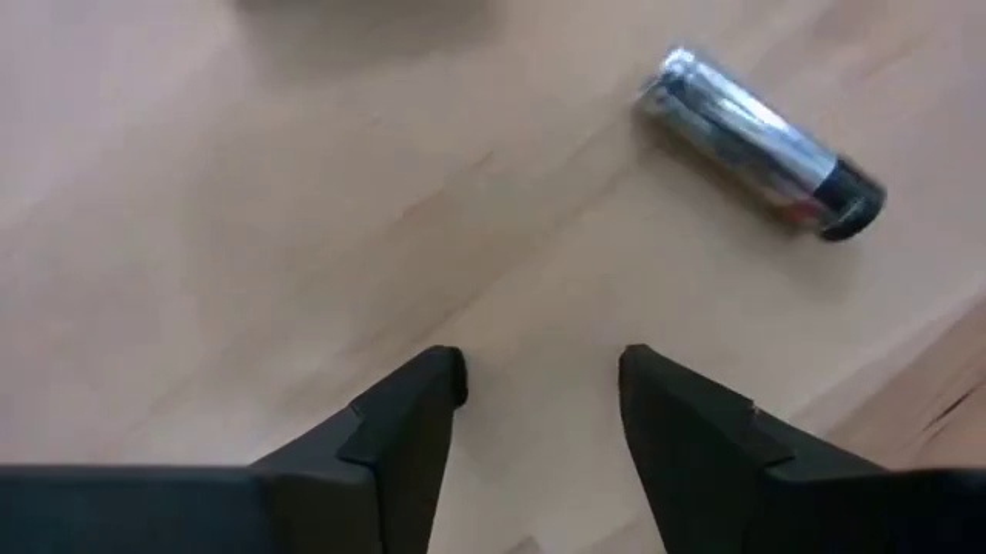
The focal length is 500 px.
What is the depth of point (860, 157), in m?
0.106
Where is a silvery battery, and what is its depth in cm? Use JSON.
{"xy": [761, 142], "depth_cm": 9.3}
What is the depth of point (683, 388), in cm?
8.1
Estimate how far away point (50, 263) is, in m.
0.105
